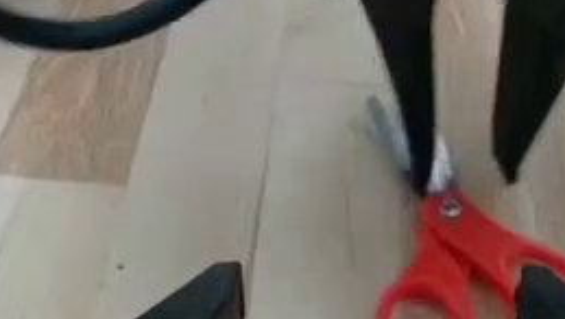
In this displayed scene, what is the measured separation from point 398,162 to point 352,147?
1.6cm

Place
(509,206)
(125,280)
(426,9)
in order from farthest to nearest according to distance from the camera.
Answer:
(509,206) > (125,280) > (426,9)

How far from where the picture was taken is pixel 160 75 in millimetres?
262

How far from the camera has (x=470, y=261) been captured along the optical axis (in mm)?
209

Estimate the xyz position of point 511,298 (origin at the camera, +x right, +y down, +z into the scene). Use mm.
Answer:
(66, 40, 202)

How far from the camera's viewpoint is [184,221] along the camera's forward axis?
8.65 inches

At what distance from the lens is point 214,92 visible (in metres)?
0.257

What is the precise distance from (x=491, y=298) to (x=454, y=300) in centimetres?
1.2

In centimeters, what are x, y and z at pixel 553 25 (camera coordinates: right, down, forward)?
(7.2, -3.6, 18.8)

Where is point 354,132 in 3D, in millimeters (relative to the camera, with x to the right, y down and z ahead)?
(25, -9, 246)

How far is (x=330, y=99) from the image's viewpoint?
0.256 m

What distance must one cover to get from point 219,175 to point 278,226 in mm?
27

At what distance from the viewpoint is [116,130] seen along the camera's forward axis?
0.799 ft

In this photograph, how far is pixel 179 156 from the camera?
23.7 cm

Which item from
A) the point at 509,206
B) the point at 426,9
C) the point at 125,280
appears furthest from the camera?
the point at 509,206

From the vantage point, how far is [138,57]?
26.7cm

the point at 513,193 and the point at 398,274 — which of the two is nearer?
the point at 398,274

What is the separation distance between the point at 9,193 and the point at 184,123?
61mm

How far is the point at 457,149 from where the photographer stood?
0.242 m

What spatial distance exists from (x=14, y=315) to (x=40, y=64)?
10.3 centimetres

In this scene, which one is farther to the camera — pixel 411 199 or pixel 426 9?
pixel 411 199

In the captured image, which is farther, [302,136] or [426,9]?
[302,136]

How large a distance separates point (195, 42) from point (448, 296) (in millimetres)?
136
